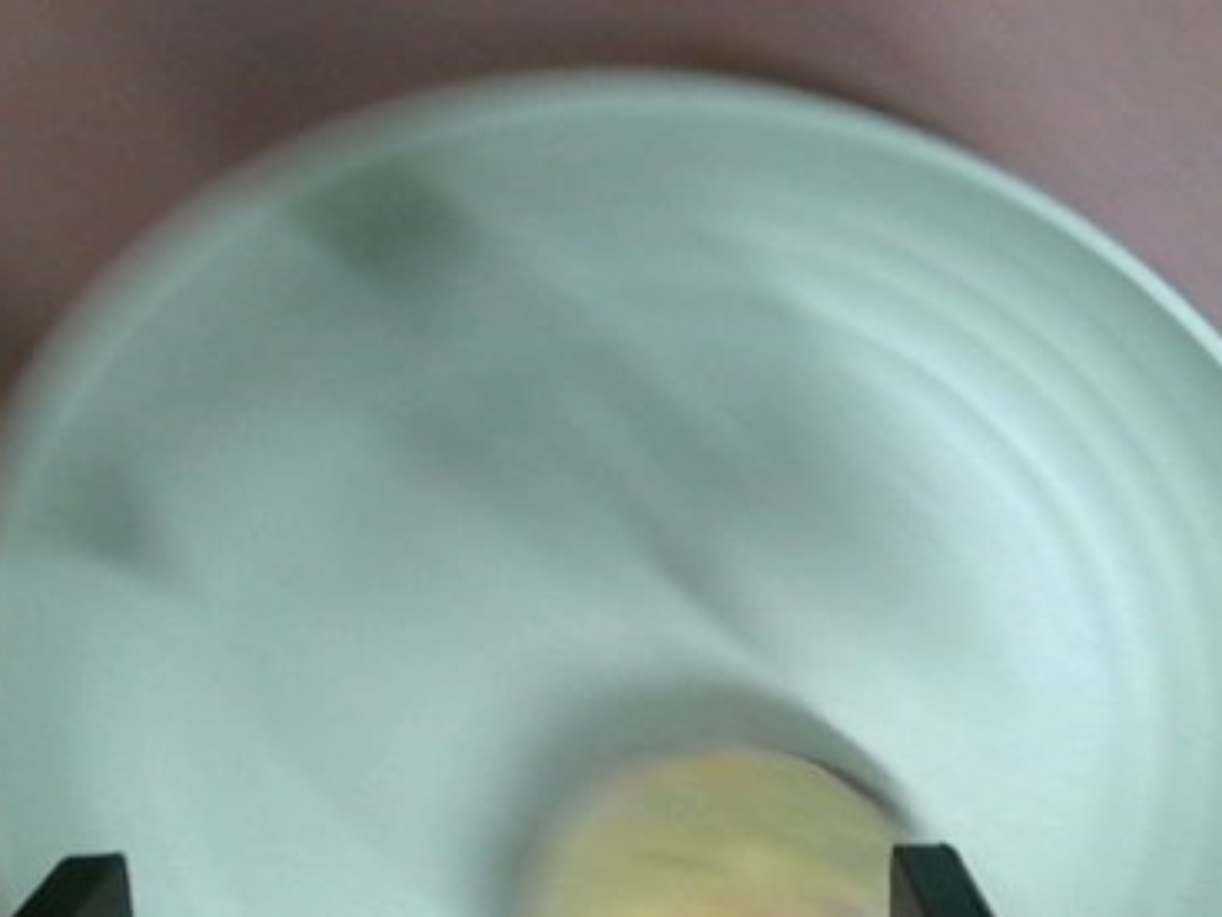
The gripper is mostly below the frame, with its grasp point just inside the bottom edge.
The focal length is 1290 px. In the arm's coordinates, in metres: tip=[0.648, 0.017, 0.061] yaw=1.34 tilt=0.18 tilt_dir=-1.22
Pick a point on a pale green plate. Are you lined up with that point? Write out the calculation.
Pale green plate: pixel (559, 423)
Spot straight below the gripper: (578, 702)
Gap right in the picture ≈ -0.002 m
Gap up in the picture ≈ 0.048 m
Picture right, in the arm's axes = (cos(yaw), sin(yaw)) = (cos(1.34), sin(1.34)) = (0.229, 0.973)
Picture up, in the arm's axes = (-sin(yaw), cos(yaw)) = (-0.973, 0.229)
Move = gap right * picture right + gap up * picture up = -0.002 * (0.229, 0.973) + 0.048 * (-0.973, 0.229) = (-0.047, 0.009) m
Target = tip + move = (0.648, 0.017) + (-0.047, 0.009) = (0.601, 0.026) m
Length of the move = sqrt((-0.047)^2 + 0.009^2) = 0.048 m
Lined up (within 0.02 m)? 0.048 >= 0.02, so no
